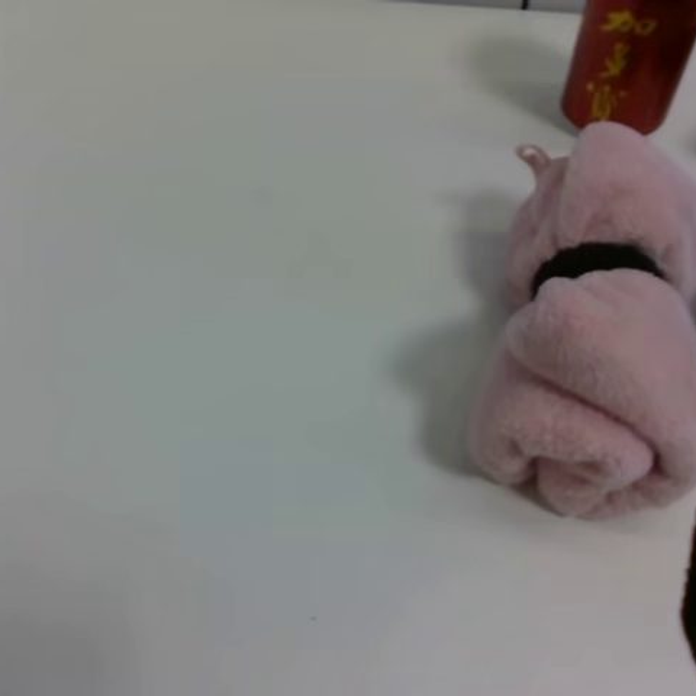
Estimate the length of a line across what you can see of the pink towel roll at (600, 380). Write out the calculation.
Actual span ≈ 16.9 cm
Edges: (577, 515), (644, 137)
Apparent span = √((644 - 577)² + (515 - 137)²) = 384 px
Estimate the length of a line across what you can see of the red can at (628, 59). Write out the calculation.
Actual span ≈ 6.1 cm
Edges: (575, 46), (682, 73)
Apparent span = √((682 - 575)² + (73 - 46)²) = 110 px
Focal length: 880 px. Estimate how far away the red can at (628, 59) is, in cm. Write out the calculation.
Depth = focal length · actual span / apparent span = 880 · 6.1 / 110 = 48.8 cm
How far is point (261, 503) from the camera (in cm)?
39.3
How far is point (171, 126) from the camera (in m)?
0.56
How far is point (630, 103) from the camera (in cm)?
51.9
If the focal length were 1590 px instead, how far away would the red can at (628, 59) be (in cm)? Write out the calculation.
Depth = focal length · actual span / apparent span = 1590 · 6.1 / 110 = 88.2 cm
